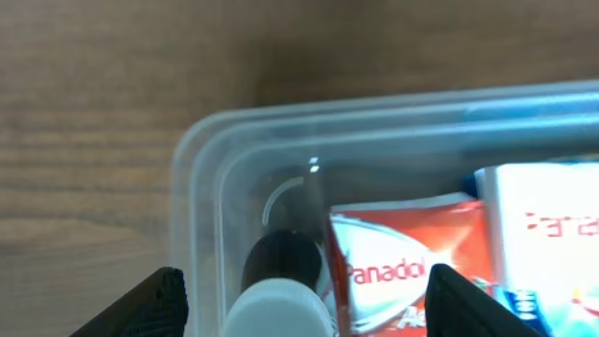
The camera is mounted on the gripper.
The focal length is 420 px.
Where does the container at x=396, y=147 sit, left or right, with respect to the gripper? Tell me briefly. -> The container at x=396, y=147 is positioned to the gripper's right.
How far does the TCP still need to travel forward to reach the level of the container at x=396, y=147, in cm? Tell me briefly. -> Looking down the gripper's axis, the fingertips are behind the container at x=396, y=147 by 13.3 cm.
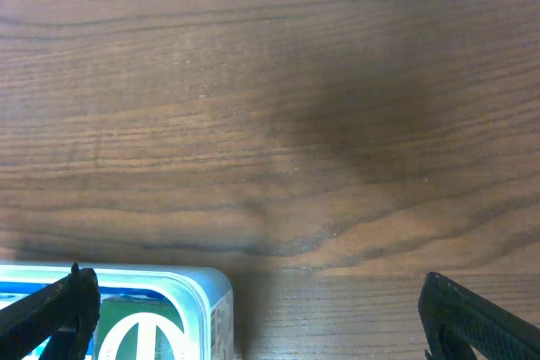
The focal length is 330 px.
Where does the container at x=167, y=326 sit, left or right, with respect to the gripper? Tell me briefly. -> The container at x=167, y=326 is positioned to the gripper's left.
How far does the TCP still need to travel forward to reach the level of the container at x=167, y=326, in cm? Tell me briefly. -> Looking down the gripper's axis, the fingertips are behind the container at x=167, y=326 by 5.1 cm.
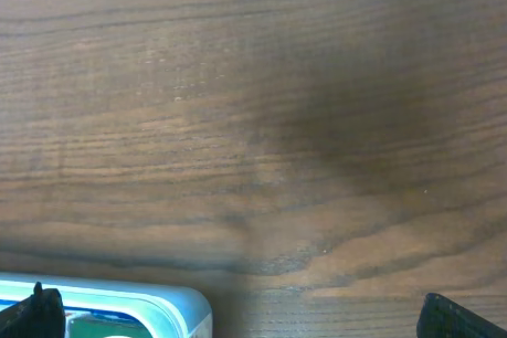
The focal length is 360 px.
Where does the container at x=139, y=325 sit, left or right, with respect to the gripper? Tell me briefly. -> The container at x=139, y=325 is positioned to the gripper's left.
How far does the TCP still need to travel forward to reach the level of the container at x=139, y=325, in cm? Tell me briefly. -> Looking down the gripper's axis, the fingertips are behind the container at x=139, y=325 by 6.1 cm.
